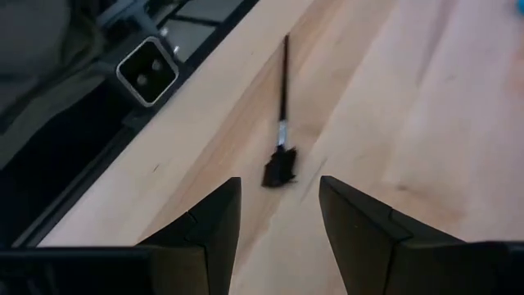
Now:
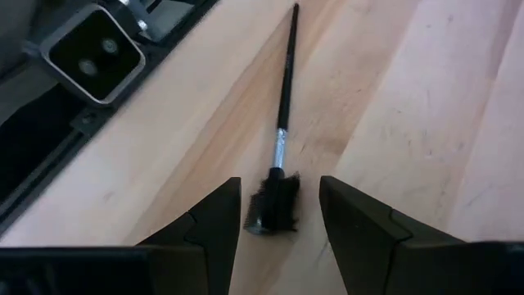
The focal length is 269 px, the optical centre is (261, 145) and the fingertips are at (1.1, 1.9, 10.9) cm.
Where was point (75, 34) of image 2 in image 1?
[134, 57]
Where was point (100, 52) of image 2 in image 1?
[150, 69]
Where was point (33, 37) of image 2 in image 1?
[106, 59]
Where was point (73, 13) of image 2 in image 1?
[137, 43]
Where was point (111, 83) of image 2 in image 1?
[157, 91]
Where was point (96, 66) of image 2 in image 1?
[147, 79]
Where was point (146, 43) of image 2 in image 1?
[178, 64]
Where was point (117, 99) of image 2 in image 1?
[159, 103]
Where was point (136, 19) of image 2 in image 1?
[171, 46]
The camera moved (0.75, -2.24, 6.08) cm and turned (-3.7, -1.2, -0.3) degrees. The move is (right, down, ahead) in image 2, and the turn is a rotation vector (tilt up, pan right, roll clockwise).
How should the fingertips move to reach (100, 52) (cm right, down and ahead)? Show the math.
Match in image 1: (150, 69)
Lens distortion: small
With the camera's turn undone = (150, 69) rotated by (3.7, 1.2, 0.3) degrees = (155, 50)
Parallax in x = 155 - 100 = 55 px
Pixels from centre = 155 - 261 = -106 px
Depth = (focal length · move right - pixels from centre · move ahead) / parallax = (269 · 0.75 - (-106) · 6.08) / 55 = (201.75 - (-644.48)) / 55 = 846.23 / 55 = 15.4 cm
Right of the camera ≈ -9.4 cm
Down from the camera ≈ -5.4 cm
From the fingertips = (right, down, depth) - fingertips = (-9.4, -5.4, 15.4) - (1.1, 1.9, 10.9) = (-10.5, -7.3, 4.5) cm
Would the fingertips close on that exact spot? no
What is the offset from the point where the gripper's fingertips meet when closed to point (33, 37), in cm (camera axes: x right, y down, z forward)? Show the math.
Match in image 1: (106, 59)
Lens distortion: small
With the camera's turn undone = (106, 59) rotated by (3.7, 1.2, 0.3) degrees = (110, 40)
Parallax in x = 110 - 33 = 77 px
Pixels from centre = 110 - 261 = -151 px
Depth = (focal length · move right - pixels from centre · move ahead) / parallax = (269 · 0.75 - (-151) · 6.08) / 77 = (201.75 - (-918.08)) / 77 = 1119.83 / 77 = 14.5 cm
Right of the camera ≈ -12.5 cm
Down from the camera ≈ -5.9 cm
From the fingertips = (right, down, depth) - fingertips = (-12.5, -5.9, 14.5) - (1.1, 1.9, 10.9) = (-13.6, -7.8, 3.6) cm
Would the fingertips close on that exact spot? no
